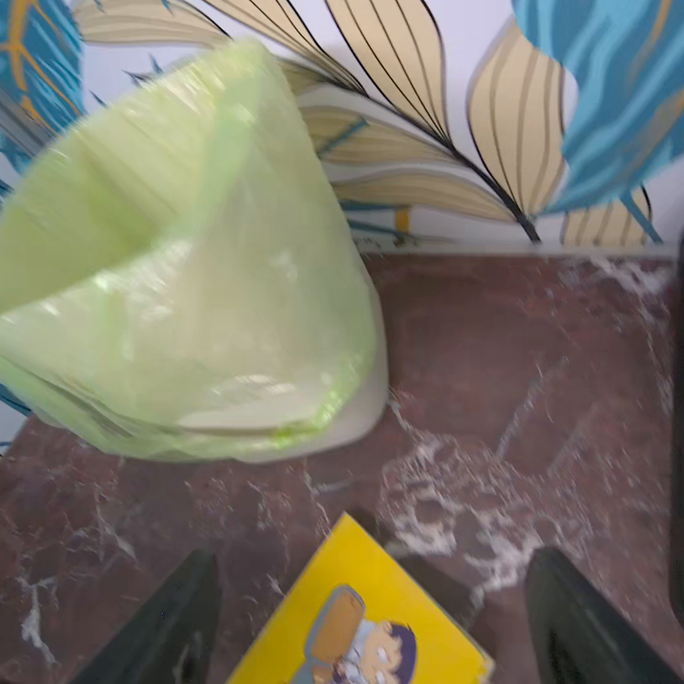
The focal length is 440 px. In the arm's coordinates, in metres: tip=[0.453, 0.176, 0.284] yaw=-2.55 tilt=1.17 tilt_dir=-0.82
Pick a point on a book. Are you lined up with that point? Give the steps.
Book: pixel (357, 649)
Where the gripper would land if lowered vertically: (513, 656)
Error right in the image: about -0.106 m
Error up in the image: about 0.004 m
Image right, in the arm's axes = (cos(yaw), sin(yaw)) = (cos(-2.55), sin(-2.55)) = (-0.830, -0.558)
Image up, in the arm's axes = (-sin(yaw), cos(yaw)) = (0.558, -0.830)
Move = error right * image right + error up * image up = -0.106 * (-0.830, -0.558) + 0.004 * (0.558, -0.830) = (0.090, 0.056) m
Goal = tip + move = (0.453, 0.176) + (0.090, 0.056) = (0.543, 0.232) m
Distance to move = sqrt(0.090^2 + 0.056^2) = 0.106 m
Lined up (within 0.02 m)? 0.106 >= 0.02, so no
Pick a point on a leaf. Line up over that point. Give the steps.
Leaf: pixel (518, 88)
Where the gripper would land if lowered vertically: (513, 656)
Error right in the image: about 0.086 m
Error up in the image: about 0.343 m
Image right, in the arm's axes = (cos(yaw), sin(yaw)) = (cos(-2.55), sin(-2.55)) = (-0.830, -0.558)
Image up, in the arm's axes = (-sin(yaw), cos(yaw)) = (0.558, -0.830)
Move = error right * image right + error up * image up = 0.086 * (-0.830, -0.558) + 0.343 * (0.558, -0.830) = (0.120, -0.333) m
Goal = tip + move = (0.453, 0.176) + (0.120, -0.333) = (0.573, -0.157) m
Distance to move = sqrt(0.120^2 + (-0.333)^2) = 0.354 m
Already lined up (within 0.02 m)? 0.354 >= 0.02, so no
